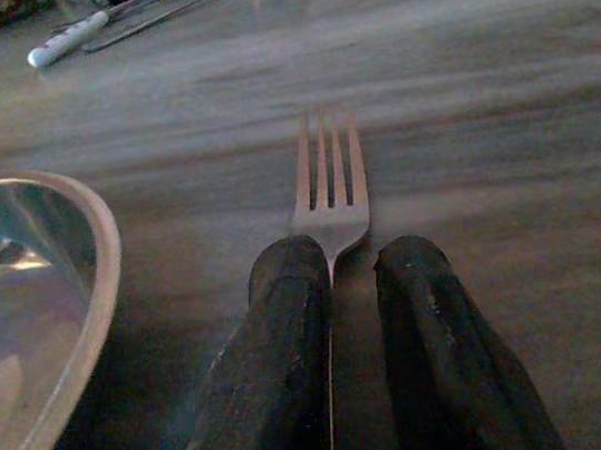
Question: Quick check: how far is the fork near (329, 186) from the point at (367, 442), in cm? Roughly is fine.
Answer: 8 centimetres.

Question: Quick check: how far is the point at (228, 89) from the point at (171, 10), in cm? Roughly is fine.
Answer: 17 centimetres.

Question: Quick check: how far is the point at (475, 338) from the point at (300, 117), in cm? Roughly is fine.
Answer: 13 centimetres.

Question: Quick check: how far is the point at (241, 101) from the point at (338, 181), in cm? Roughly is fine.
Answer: 8 centimetres.

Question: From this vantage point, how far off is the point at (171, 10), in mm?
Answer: 335 millimetres.

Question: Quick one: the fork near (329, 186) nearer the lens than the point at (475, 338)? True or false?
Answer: False.

